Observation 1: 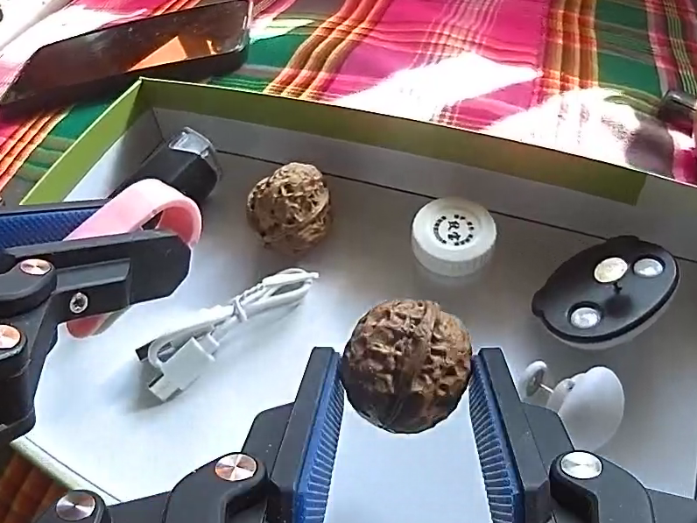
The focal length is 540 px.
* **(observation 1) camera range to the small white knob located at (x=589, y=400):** 125 mm
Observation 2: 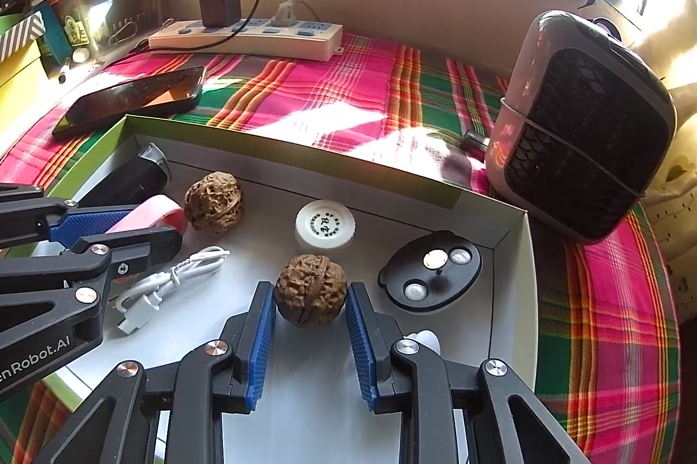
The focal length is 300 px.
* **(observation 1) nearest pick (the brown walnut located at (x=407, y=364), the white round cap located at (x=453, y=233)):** the brown walnut
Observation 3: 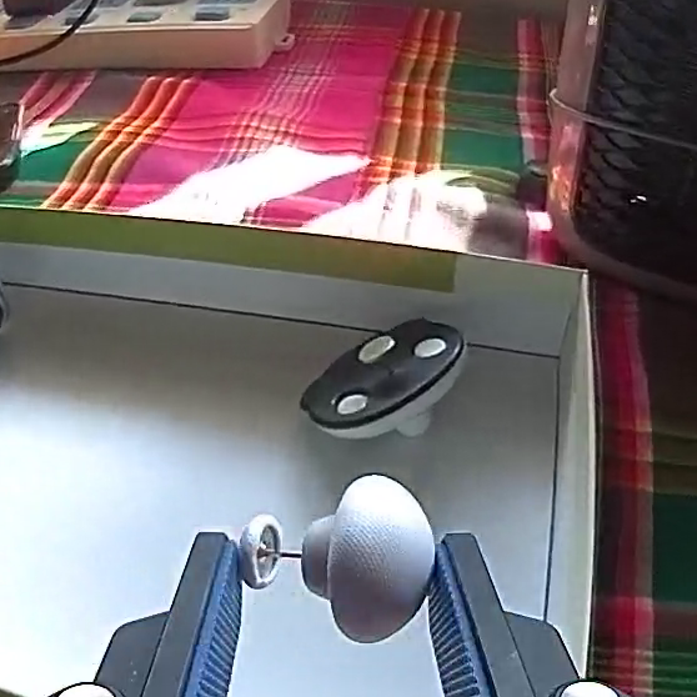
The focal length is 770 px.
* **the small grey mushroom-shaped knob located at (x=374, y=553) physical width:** 20 mm
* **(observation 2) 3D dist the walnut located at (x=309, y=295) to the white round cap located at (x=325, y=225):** 35 mm
